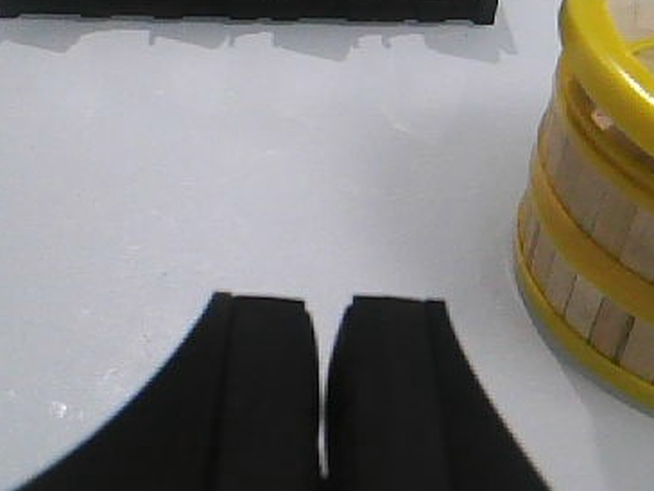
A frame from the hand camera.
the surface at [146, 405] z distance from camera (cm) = 9.0
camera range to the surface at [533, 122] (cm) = 61.4
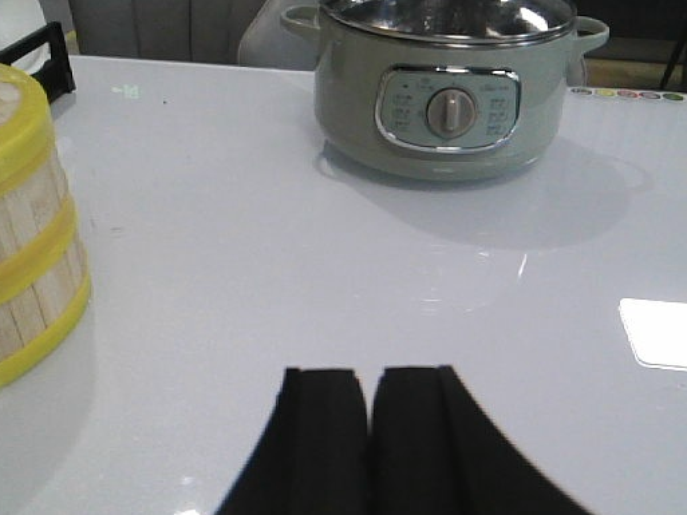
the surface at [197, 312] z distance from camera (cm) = 45.8
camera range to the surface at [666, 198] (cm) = 60.7
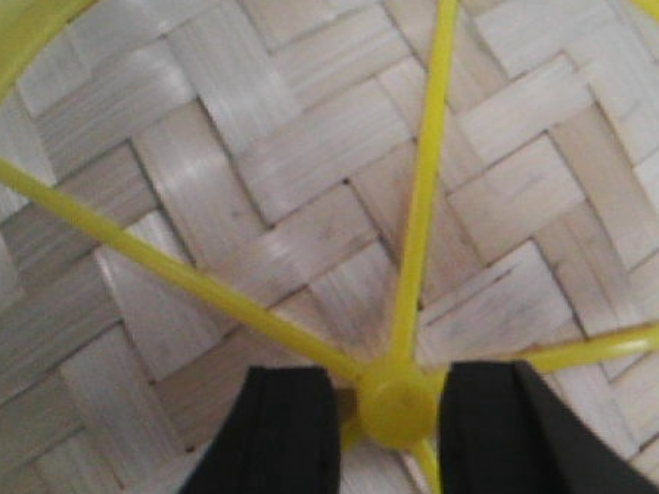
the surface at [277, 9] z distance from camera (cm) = 14.5
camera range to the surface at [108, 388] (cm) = 14.4
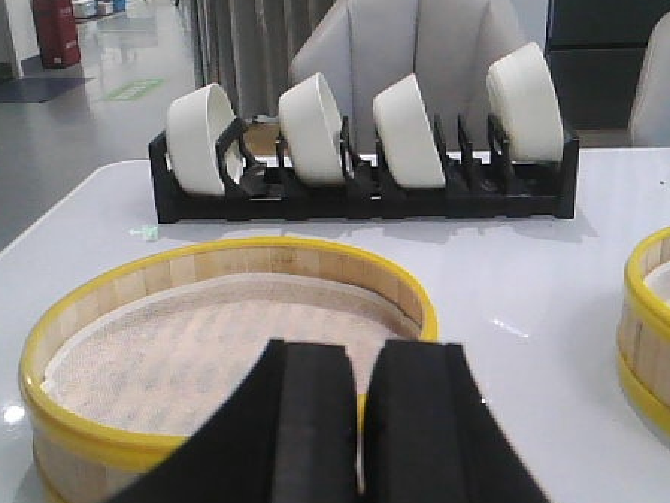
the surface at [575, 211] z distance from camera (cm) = 70.9
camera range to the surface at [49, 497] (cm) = 38.0
